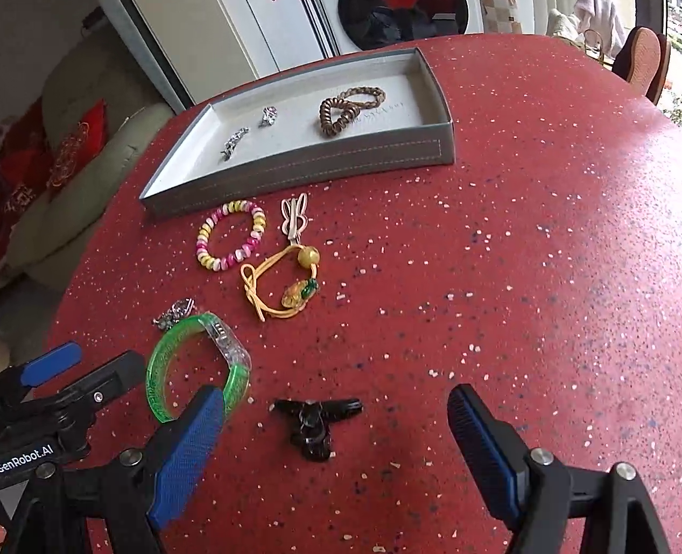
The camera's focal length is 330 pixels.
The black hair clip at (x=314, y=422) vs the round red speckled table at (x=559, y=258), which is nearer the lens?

black hair clip

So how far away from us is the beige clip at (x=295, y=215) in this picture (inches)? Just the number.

9.4

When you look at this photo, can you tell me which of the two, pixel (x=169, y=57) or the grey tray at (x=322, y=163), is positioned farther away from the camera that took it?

pixel (x=169, y=57)

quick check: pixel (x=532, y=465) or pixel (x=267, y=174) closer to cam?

pixel (x=532, y=465)

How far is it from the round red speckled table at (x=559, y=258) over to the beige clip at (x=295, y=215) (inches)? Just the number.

7.1

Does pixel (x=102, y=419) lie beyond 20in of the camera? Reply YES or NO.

NO

